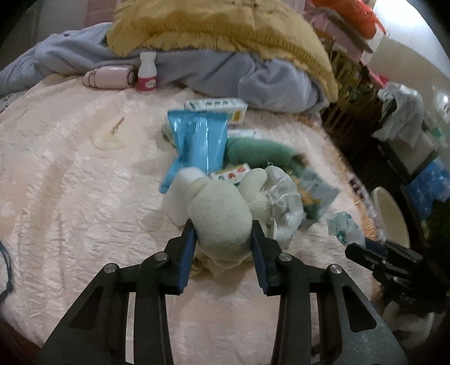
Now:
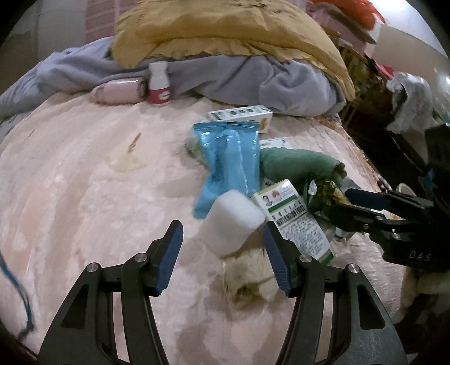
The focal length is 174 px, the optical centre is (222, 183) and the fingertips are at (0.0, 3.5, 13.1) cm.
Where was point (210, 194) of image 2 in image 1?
[176, 173]
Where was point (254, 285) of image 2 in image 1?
[204, 258]
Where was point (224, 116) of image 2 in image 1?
[199, 106]
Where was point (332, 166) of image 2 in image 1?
[289, 156]
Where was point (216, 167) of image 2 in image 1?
[184, 149]
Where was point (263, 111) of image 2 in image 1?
[238, 103]
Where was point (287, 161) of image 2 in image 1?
[248, 149]
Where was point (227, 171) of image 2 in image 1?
[192, 154]
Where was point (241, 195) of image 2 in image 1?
[197, 172]
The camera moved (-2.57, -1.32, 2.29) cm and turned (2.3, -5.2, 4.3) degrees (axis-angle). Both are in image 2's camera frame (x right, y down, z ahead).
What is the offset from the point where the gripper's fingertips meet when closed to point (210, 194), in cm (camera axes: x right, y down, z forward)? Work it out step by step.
In image 1: (176, 173)
Lens distortion: too large to triangulate
Depth ≈ 19.1 cm
Right of the camera = (x - centre x) * depth / focal length = (210 - 222) * 19.1 / 174 = -1.3 cm
Down from the camera = (y - centre y) * depth / focal length = (194 - 183) * 19.1 / 174 = 1.2 cm
From the fingertips = (right, down, depth) - fingertips = (-1.3, 1.2, 19.1) - (0.0, 3.5, 13.1) = (-1.3, -2.3, 6.0) cm
Between the fingers? no
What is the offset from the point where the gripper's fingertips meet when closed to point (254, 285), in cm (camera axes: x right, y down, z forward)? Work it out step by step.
In image 1: (204, 258)
Lens distortion: too large to triangulate
Depth ≈ 11.8 cm
Right of the camera ≈ 2.5 cm
Down from the camera ≈ 8.0 cm
From the fingertips = (right, down, depth) - fingertips = (2.5, 8.0, 11.8) - (0.0, 3.5, 13.1) = (2.5, 4.5, -1.3) cm
Between the fingers? no
